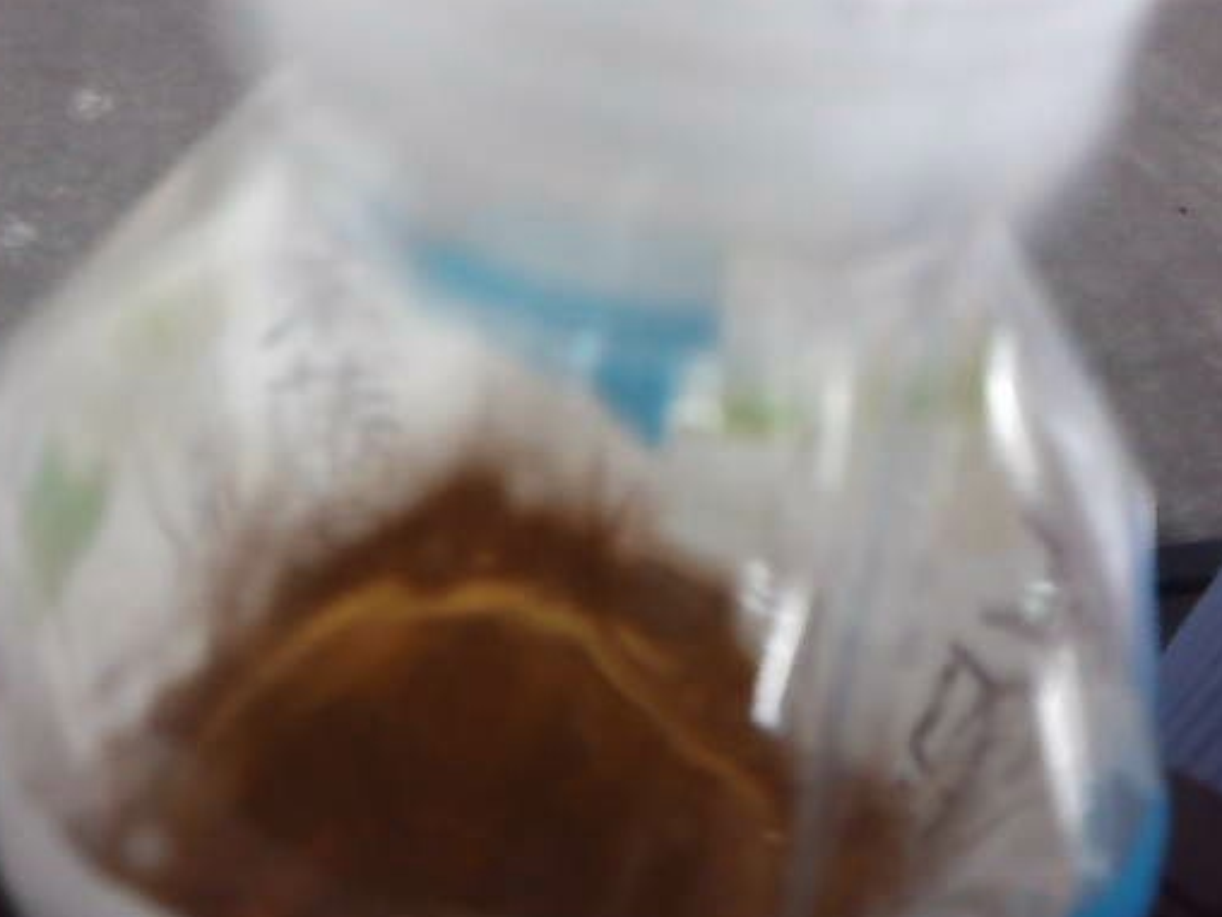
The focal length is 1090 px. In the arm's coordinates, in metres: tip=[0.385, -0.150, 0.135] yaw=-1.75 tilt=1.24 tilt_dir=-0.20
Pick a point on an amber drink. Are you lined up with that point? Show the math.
Amber drink: pixel (489, 740)
Going straight down, the gripper lands at: (469, 847)
Error right in the picture ≈ 0.004 m
Error up in the picture ≈ 0.032 m
Picture right, in the arm's axes = (cos(yaw), sin(yaw)) = (cos(-1.75), sin(-1.75)) = (-0.178, -0.984)
Picture up, in the arm's axes = (-sin(yaw), cos(yaw)) = (0.984, -0.178)
Move = error right · picture right + error up · picture up = 0.004 · (-0.178, -0.984) + 0.032 · (0.984, -0.178) = (0.031, -0.010) m
New position = tip + move = (0.385, -0.150) + (0.031, -0.010) = (0.416, -0.160) m
Distance to move = √(0.031² + (-0.010)²) = 0.033 m
Lined up (within 0.02 m)? 0.033 ≥ 0.02, so no
